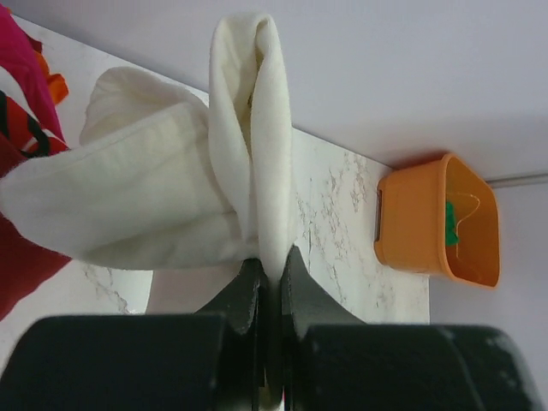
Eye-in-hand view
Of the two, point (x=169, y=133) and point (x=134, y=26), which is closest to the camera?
Point (x=169, y=133).
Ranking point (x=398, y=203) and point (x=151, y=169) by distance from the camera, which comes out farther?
Point (x=398, y=203).
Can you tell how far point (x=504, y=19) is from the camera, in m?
Approximately 0.343 m.
